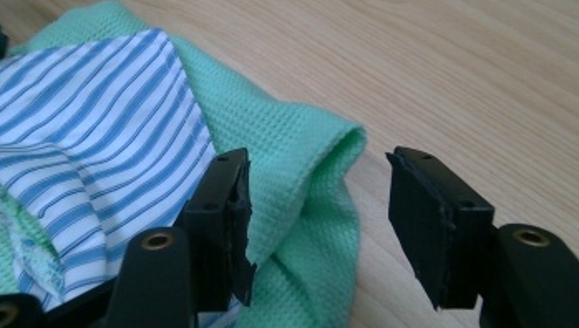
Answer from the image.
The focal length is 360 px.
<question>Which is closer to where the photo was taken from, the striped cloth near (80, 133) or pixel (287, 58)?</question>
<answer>the striped cloth near (80, 133)</answer>
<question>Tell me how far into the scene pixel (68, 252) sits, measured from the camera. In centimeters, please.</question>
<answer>9.2 cm</answer>
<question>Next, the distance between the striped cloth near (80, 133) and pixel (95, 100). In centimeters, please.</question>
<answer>1.4 cm</answer>
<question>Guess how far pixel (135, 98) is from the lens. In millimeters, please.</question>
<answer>138 mm</answer>
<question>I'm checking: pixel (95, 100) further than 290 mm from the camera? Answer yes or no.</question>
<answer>no</answer>
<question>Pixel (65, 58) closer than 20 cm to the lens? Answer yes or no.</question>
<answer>yes</answer>
